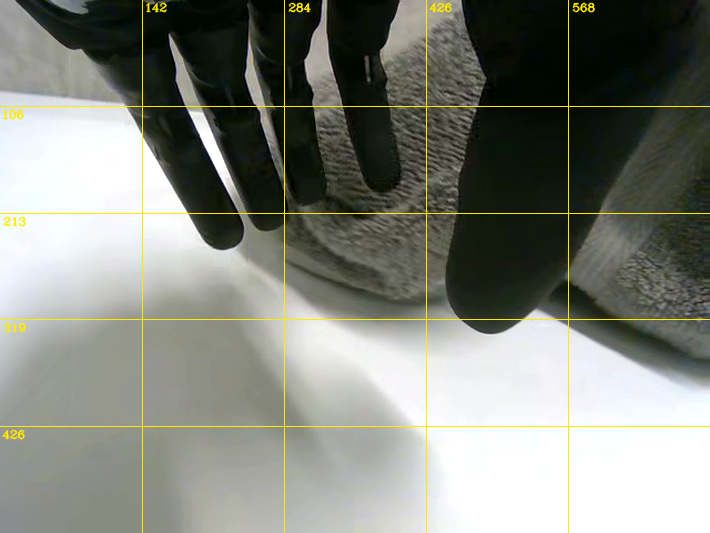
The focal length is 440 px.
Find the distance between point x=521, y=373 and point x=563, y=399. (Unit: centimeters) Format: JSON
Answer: {"estimate_cm": 3.9}
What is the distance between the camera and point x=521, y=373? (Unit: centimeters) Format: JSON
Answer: {"estimate_cm": 37.8}
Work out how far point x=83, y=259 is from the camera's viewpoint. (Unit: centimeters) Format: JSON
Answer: {"estimate_cm": 30.6}
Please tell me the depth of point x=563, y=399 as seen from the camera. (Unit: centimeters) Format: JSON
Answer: {"estimate_cm": 37.1}
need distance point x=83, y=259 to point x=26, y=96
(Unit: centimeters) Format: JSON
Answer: {"estimate_cm": 37.9}
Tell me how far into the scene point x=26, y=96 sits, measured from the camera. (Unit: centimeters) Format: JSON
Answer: {"estimate_cm": 53.6}
